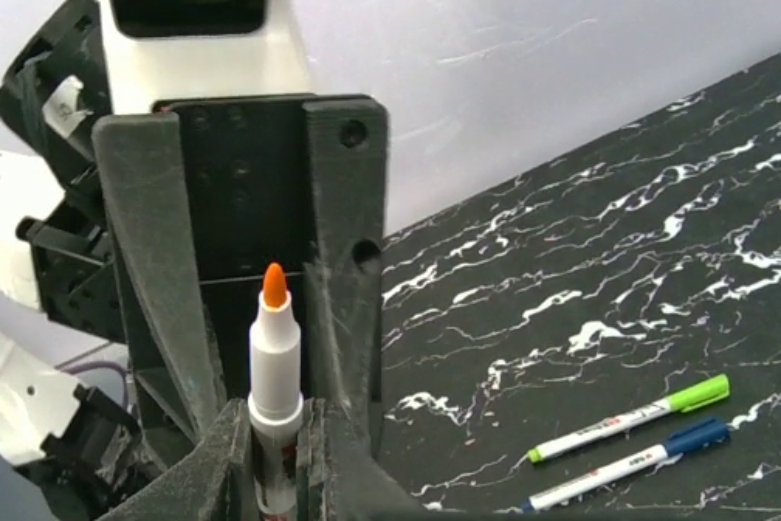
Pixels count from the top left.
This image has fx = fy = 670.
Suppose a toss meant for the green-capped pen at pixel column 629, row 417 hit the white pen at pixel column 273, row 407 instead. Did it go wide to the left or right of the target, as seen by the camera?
Left
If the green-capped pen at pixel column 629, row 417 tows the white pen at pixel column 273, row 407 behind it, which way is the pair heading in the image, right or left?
Right
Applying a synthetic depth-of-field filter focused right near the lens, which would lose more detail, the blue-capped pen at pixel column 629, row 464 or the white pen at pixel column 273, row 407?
The blue-capped pen
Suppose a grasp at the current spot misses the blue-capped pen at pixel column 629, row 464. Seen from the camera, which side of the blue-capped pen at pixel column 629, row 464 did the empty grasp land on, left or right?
Left
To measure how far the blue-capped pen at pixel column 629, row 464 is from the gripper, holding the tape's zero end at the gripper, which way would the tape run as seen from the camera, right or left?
Right
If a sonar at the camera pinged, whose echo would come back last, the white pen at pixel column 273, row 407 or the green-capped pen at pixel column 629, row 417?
The green-capped pen
